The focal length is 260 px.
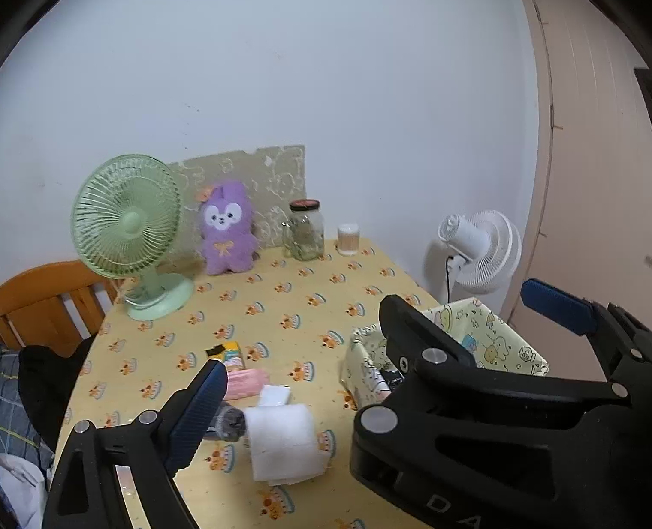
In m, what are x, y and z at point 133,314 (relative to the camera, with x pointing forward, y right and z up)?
(0.448, -0.413, -0.096)

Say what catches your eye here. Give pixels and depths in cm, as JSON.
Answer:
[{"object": "pink pack", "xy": [246, 383], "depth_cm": 29.7}, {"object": "white folded cloth", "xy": [285, 441], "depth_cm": 22.1}, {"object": "small yellow carton", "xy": [231, 353], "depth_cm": 34.4}, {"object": "dark roll", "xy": [229, 424], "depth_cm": 23.4}, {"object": "small white pack", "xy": [274, 396], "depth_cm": 28.8}]

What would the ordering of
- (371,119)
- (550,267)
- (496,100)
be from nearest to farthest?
(371,119) < (496,100) < (550,267)

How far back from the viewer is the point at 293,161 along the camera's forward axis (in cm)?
65.6

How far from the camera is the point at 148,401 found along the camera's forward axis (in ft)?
0.911

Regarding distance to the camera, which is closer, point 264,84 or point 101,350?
point 101,350

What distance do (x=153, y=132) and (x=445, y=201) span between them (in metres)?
0.928

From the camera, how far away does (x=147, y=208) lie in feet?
1.182

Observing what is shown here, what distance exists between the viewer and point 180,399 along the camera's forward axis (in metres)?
0.075

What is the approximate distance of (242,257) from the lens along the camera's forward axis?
60.3 cm

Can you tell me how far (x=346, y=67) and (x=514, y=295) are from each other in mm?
1274

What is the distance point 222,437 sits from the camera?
0.228 meters

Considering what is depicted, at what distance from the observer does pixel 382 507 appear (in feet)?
0.564

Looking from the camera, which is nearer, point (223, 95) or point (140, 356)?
point (140, 356)

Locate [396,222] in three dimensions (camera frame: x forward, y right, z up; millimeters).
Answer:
(833, 228, 140)

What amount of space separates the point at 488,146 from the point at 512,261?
483mm

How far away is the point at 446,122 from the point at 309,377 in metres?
0.857

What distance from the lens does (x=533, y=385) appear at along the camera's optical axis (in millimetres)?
45
